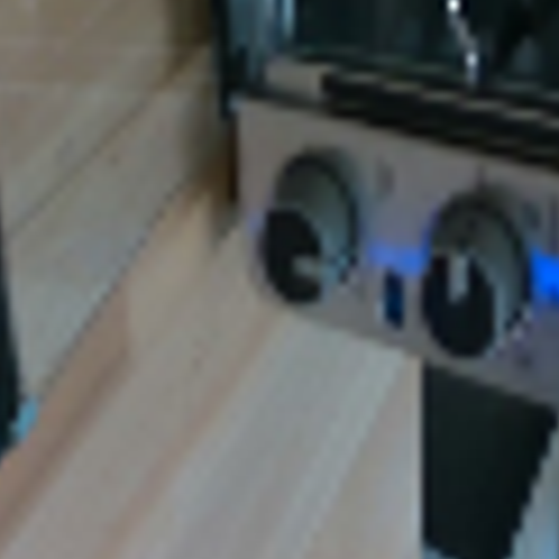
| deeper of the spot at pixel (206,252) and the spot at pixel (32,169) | the spot at pixel (206,252) |
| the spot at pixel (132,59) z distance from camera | 39.2 centimeters |
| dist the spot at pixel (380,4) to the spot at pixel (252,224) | 8.2 centimeters |
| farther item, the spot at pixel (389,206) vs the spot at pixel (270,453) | the spot at pixel (270,453) |
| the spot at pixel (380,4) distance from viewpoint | 44.5 centimeters |
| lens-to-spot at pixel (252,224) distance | 44.4 centimeters |
